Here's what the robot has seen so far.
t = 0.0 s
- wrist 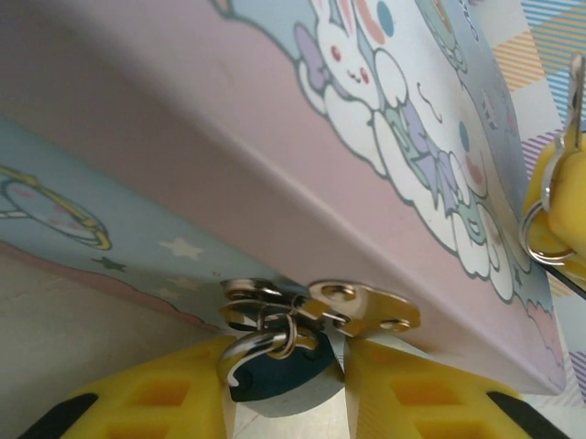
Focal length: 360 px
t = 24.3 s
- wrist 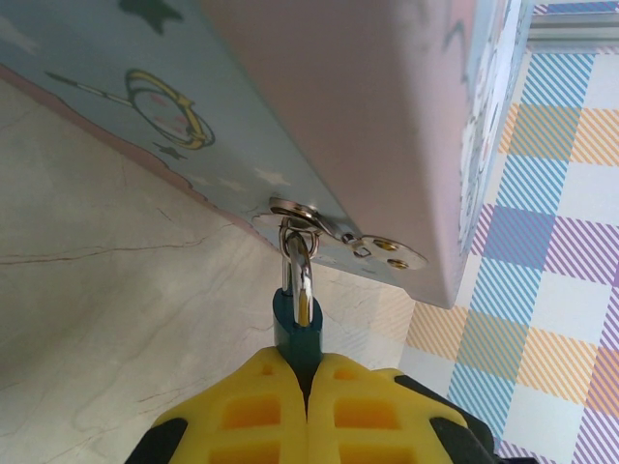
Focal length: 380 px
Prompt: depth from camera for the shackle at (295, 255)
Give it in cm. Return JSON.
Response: {"answer_cm": 8.5}

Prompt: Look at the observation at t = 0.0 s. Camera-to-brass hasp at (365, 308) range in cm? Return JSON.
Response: {"answer_cm": 5.8}

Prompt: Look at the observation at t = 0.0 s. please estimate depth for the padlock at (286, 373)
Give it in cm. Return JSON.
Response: {"answer_cm": 7.9}

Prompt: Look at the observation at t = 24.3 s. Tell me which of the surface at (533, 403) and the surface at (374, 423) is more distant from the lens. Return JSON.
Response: {"answer": "surface at (533, 403)"}

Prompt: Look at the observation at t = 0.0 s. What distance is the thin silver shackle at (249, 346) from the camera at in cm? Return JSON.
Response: {"answer_cm": 7.0}

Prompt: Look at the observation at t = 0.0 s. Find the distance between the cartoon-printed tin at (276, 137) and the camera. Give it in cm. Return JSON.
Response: {"answer_cm": 3.5}

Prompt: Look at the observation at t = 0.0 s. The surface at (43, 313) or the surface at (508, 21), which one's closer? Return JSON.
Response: {"answer": "surface at (43, 313)"}

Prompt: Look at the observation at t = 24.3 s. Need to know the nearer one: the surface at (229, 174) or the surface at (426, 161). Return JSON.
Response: {"answer": "surface at (426, 161)"}

